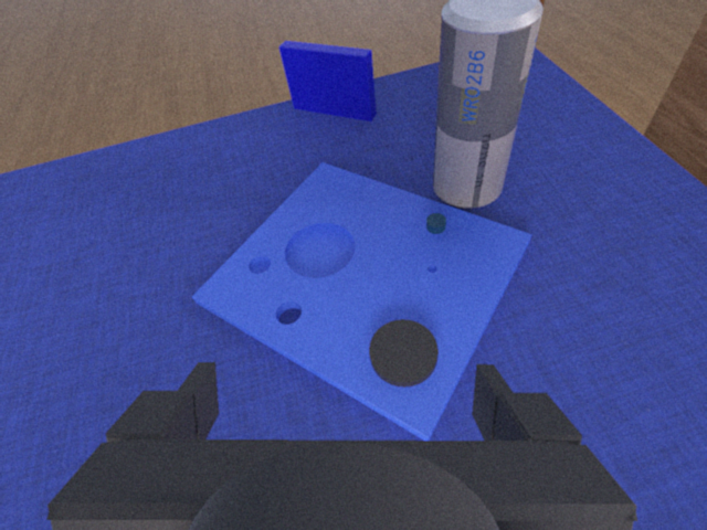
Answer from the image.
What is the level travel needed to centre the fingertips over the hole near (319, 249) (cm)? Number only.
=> 13
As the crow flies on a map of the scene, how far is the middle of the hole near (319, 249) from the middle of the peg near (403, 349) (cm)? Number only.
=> 10
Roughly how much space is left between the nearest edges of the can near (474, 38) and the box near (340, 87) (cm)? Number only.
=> 10
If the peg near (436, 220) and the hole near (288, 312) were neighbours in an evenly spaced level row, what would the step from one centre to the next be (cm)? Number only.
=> 12
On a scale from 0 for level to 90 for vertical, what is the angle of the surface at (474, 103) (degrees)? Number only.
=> 90
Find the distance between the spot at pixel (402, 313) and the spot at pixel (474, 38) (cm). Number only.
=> 16
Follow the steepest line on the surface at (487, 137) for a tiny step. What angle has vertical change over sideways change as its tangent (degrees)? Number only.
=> 90
